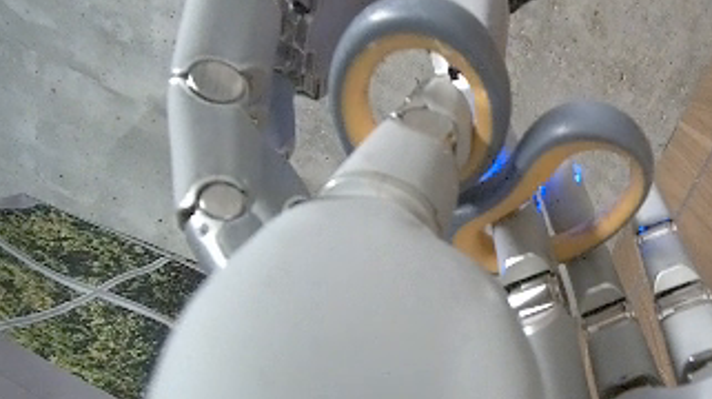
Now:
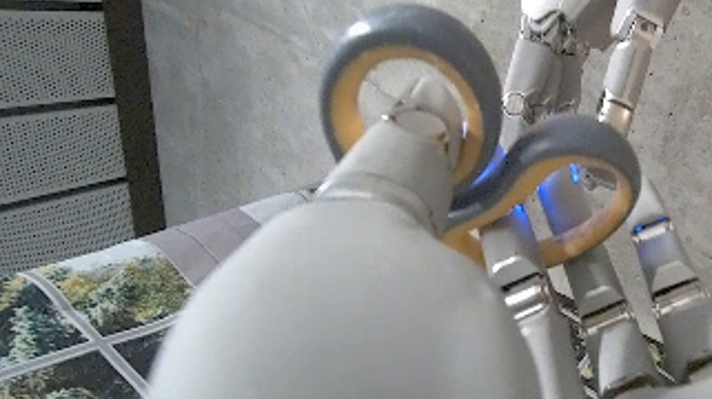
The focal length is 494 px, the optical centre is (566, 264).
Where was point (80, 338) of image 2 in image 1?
out of view
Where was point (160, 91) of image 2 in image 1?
out of view
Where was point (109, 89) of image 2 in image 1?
out of view
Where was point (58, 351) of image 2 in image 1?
out of view
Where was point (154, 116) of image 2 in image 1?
out of view
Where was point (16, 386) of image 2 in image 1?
out of view
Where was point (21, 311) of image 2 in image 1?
out of view
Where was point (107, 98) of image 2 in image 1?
out of view
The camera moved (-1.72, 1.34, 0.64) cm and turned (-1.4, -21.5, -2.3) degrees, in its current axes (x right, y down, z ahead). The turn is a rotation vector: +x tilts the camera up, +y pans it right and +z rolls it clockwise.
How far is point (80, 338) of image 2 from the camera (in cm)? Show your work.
Same point in image 1: out of view, so can't triangulate
Depth by eye ~ 48.7 cm
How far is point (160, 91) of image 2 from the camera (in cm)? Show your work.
Same point in image 1: out of view, so can't triangulate
Depth by eye ~ 124.1 cm
